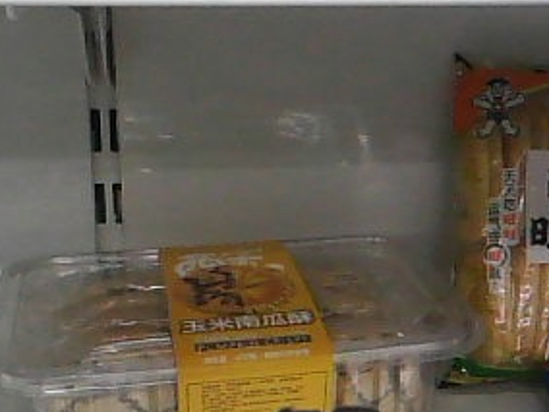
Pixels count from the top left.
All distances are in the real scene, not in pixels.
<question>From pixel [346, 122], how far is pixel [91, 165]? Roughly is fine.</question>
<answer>17 cm</answer>
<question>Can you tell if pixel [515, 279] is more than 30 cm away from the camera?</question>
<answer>Yes</answer>
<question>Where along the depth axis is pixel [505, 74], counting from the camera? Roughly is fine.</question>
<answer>59 cm</answer>
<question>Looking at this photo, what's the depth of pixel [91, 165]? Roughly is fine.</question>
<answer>63 cm</answer>
